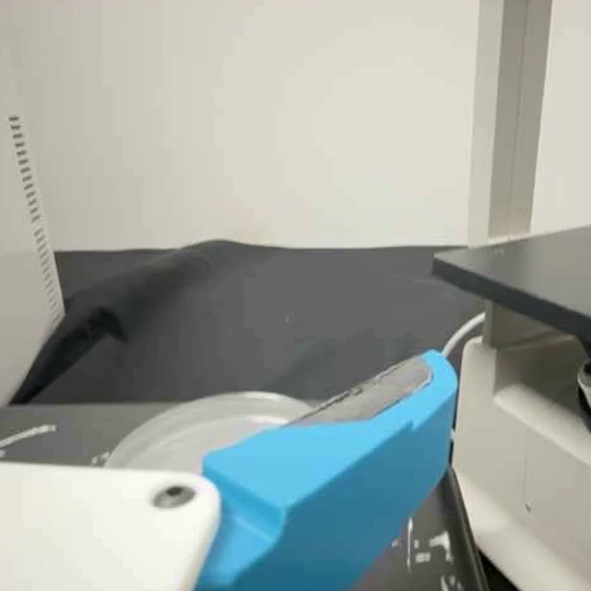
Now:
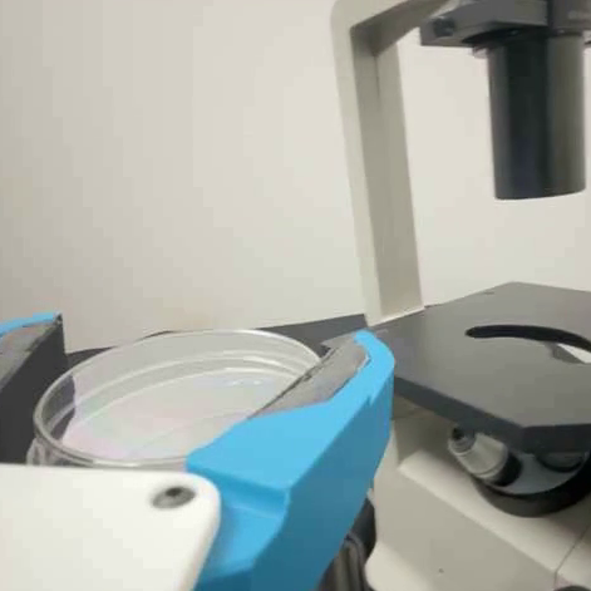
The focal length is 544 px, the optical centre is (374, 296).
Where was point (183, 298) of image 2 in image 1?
[244, 211]
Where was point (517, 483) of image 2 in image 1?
out of view
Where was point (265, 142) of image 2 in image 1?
[344, 52]
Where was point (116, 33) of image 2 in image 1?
out of view
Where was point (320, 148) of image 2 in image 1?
[401, 65]
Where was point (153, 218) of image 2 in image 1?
[221, 125]
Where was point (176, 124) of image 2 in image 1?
[253, 24]
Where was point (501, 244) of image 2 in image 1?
[582, 189]
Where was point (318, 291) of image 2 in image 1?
[379, 219]
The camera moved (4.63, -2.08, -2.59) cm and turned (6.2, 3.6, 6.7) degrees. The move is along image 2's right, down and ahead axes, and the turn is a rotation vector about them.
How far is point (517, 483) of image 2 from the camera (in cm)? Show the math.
Same point in image 1: out of view, so can't triangulate
Depth by eye ≈ 29.2 cm
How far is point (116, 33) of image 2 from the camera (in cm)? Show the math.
Same point in image 1: out of view, so can't triangulate
Depth by eye ≈ 98.1 cm
